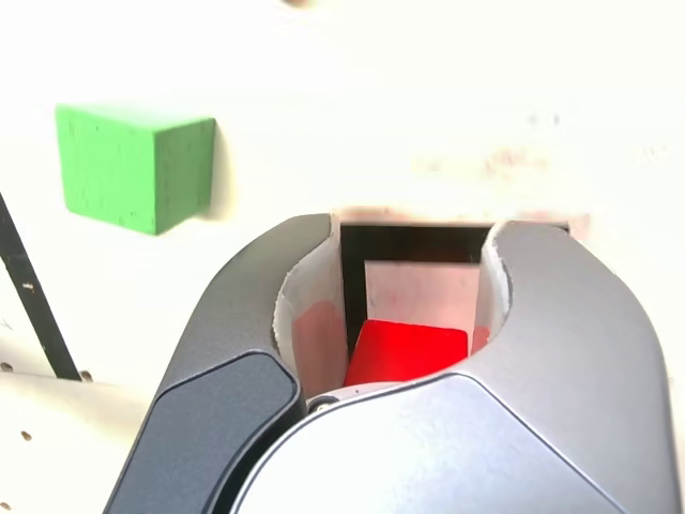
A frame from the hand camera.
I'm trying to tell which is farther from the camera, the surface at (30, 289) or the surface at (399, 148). the surface at (30, 289)
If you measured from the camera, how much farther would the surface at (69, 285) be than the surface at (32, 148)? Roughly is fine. about 3 centimetres
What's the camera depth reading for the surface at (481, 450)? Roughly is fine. about 5 centimetres
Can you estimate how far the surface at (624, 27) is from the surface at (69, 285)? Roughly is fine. about 27 centimetres
